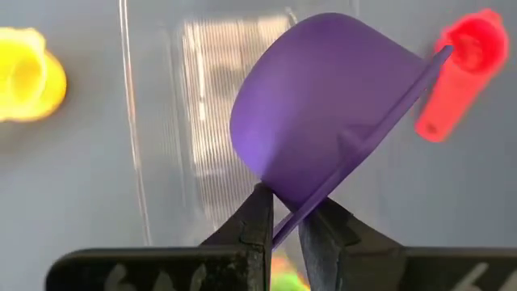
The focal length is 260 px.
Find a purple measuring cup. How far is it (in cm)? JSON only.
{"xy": [336, 81], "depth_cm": 8.0}
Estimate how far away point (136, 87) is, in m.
0.263
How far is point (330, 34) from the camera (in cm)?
8.7
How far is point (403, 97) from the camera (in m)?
0.075
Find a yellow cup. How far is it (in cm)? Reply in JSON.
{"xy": [33, 78], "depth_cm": 24.5}
